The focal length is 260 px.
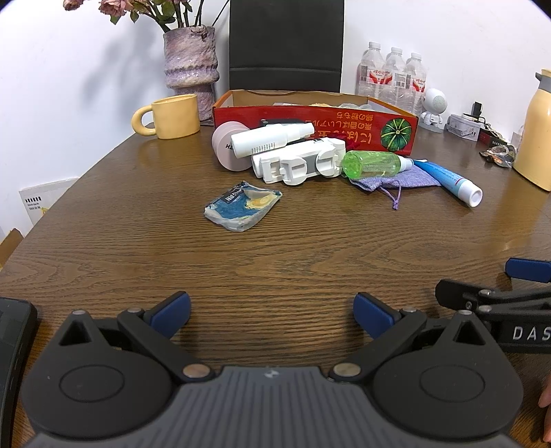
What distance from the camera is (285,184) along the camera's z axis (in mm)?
281

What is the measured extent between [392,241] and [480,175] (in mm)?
342

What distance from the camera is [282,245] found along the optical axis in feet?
0.656

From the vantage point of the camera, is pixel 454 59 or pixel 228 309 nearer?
pixel 228 309

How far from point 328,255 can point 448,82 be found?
2.649 ft

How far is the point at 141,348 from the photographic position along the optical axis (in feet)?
0.227

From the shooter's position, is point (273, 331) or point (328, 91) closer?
point (273, 331)

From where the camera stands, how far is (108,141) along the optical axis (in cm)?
65.1

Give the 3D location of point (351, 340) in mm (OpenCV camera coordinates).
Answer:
(45, 62, 134)

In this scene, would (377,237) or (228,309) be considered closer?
(228,309)

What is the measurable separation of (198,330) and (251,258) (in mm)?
68

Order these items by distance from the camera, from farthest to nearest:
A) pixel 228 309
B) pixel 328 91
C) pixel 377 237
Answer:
pixel 328 91 → pixel 377 237 → pixel 228 309

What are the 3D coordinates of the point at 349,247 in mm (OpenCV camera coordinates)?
(60, 12, 198)

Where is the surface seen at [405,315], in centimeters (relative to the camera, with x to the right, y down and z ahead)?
(5.4, 3.4, 9.1)

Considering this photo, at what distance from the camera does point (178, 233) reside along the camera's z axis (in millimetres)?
212

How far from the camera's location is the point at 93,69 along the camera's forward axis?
502 millimetres

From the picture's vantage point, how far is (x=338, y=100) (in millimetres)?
519

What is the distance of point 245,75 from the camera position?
1.601 ft

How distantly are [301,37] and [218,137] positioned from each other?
14.20 inches

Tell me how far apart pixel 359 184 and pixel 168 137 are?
0.364 metres

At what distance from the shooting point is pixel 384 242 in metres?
0.203

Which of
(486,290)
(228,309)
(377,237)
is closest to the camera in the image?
(486,290)

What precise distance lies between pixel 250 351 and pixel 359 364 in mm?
82
